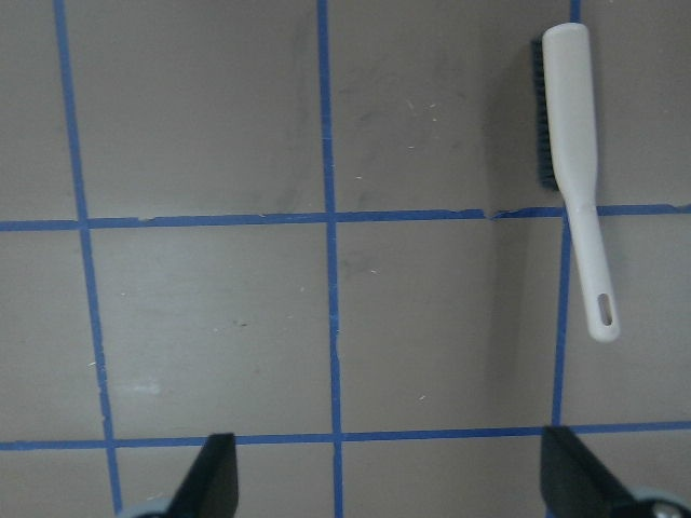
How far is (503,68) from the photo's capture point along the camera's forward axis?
1.539ft

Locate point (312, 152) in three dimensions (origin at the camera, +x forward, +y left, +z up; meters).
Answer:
(0.482, 0.033, 0.104)

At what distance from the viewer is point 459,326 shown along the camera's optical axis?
517 millimetres

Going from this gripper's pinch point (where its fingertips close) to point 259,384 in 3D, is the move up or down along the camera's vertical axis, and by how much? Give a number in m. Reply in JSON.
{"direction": "down", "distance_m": 0.072}

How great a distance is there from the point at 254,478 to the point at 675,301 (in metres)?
0.483

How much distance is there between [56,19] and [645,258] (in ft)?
2.001

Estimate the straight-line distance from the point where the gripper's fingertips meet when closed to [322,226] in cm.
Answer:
35.0

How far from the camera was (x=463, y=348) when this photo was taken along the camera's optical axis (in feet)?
1.713

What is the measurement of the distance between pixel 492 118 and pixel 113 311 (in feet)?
1.383

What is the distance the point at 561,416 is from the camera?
21.20 inches

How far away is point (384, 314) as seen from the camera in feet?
1.686

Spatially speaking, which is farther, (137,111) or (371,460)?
(371,460)

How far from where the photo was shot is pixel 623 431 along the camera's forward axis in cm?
54.3

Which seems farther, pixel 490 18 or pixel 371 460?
pixel 371 460

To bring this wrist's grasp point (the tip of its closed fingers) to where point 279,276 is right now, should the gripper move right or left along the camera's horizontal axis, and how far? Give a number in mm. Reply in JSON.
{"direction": "left", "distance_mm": 80}

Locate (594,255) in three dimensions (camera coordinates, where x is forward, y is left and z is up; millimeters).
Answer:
(431, -213, 5)

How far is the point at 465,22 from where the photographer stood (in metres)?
0.461

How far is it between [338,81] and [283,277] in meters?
0.197

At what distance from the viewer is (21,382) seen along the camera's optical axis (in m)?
0.523

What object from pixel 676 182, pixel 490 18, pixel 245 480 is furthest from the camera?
pixel 245 480

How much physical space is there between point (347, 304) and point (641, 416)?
343 millimetres

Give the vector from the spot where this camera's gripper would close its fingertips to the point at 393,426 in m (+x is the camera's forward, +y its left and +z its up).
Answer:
(0.378, -0.038, -0.121)

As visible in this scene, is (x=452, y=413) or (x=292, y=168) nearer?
(x=292, y=168)

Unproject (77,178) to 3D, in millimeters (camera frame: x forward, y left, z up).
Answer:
(483, 261, 80)

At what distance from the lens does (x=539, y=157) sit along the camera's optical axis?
1.592ft

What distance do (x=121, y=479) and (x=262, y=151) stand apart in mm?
388

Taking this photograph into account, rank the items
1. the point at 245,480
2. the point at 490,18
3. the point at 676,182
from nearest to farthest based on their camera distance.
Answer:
the point at 490,18 < the point at 676,182 < the point at 245,480
